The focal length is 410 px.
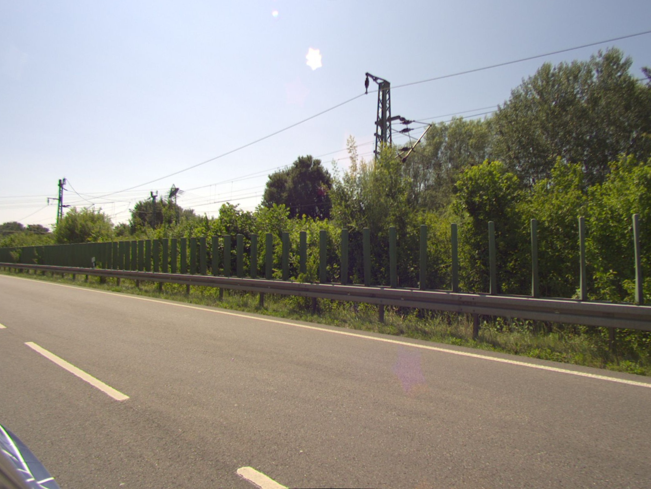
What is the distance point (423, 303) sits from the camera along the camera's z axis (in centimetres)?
730

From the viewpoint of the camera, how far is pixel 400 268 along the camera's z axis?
10.9 meters

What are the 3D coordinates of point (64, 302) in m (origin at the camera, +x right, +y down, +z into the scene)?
(-7.72, 1.67, 12.21)

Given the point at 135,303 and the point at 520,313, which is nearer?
the point at 520,313

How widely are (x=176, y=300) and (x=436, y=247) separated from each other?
7.99 metres

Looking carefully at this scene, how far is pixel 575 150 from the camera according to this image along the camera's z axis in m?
35.7

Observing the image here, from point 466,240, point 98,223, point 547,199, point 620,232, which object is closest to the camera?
point 620,232

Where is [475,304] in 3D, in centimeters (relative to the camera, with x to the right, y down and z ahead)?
(251, 97, 673)

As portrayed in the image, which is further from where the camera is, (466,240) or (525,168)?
(525,168)

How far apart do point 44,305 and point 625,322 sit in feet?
44.8

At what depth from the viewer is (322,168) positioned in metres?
58.7

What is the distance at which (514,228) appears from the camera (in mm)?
9066

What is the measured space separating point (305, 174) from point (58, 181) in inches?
1334

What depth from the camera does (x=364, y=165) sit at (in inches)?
514

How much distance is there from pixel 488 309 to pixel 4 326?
31.6ft

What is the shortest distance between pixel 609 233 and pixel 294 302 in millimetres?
8271

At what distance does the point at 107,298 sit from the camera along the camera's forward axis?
13.3 meters

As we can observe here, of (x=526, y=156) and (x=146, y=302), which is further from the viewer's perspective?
(x=526, y=156)

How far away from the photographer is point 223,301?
1148 cm

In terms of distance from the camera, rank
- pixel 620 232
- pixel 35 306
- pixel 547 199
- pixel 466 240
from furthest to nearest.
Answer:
pixel 35 306 > pixel 466 240 > pixel 547 199 > pixel 620 232

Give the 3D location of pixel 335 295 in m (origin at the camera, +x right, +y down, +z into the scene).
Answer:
(0.23, 1.07, 8.73)

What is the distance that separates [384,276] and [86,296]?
988 cm

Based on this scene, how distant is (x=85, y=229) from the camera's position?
3008 centimetres
